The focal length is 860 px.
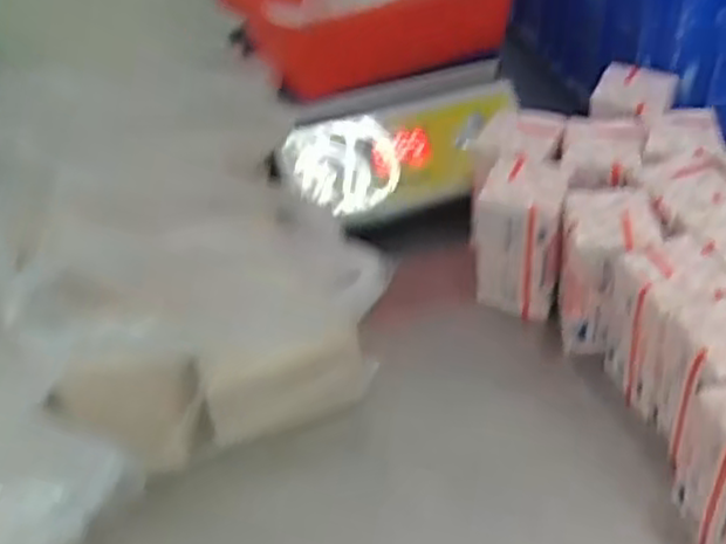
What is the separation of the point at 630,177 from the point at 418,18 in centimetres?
26.6

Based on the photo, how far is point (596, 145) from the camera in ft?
2.409

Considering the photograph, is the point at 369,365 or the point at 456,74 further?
the point at 456,74

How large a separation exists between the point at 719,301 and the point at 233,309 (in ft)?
1.098

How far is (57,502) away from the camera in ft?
1.688

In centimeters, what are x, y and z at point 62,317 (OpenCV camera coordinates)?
(-18.8, 2.8, 56.4)

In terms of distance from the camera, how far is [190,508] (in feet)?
2.116

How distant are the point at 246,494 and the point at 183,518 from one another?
0.170 ft

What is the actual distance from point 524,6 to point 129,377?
643 mm

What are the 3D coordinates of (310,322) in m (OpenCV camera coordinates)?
(-0.036, 0.035, 0.616)

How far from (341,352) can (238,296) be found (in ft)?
0.319

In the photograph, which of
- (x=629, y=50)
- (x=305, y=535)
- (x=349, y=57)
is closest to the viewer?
(x=305, y=535)

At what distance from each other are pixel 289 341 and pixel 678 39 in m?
0.510

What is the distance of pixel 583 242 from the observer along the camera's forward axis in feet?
2.171

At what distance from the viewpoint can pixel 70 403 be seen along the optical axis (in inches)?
22.09

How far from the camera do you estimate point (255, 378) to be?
0.633 m

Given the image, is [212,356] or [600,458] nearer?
[212,356]

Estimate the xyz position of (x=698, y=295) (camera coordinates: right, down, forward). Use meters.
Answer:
(0.234, 0.017, 0.583)

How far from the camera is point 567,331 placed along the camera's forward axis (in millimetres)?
720

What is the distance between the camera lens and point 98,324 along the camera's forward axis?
0.571 meters

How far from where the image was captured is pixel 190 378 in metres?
0.597

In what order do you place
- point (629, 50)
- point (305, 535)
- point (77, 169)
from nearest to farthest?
1. point (77, 169)
2. point (305, 535)
3. point (629, 50)
